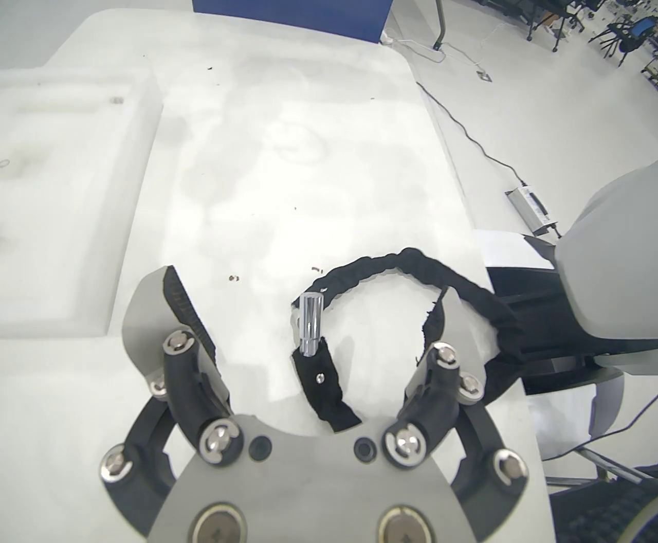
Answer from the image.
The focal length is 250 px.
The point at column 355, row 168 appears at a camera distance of 31.8 centimetres.
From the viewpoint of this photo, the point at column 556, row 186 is 144.8 centimetres away.
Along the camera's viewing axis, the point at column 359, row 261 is 24.9 centimetres out.
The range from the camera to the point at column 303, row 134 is 32.6 centimetres.
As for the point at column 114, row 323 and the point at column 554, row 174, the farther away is the point at column 554, row 174.
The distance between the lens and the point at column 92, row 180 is 20.2 centimetres.
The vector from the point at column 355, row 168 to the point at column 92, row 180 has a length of 27.9 centimetres.
